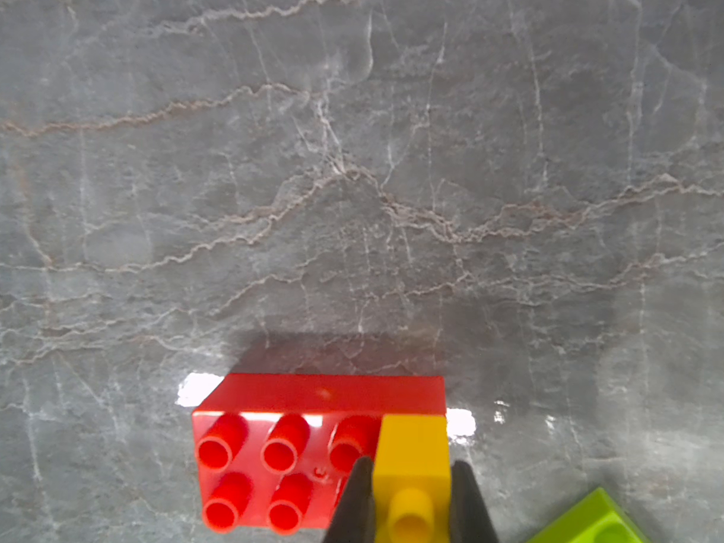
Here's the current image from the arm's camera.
Q1. How much distance separates the camera from the red brick at (278, 446) in centimeters?
A1. 10.3 centimeters

Q2. Work out how far the spot at (455, 249) is from the camera's viewpoint. Give it in centimeters.
A2. 9.3 centimeters

Q3. Depth estimate for the yellow brick, please. Give it in centimeters.
A3. 9.2 centimeters

Q4. If I'm looking through this camera, how far away is the spot at (206, 266) in centimeters?
A4. 10.2 centimeters

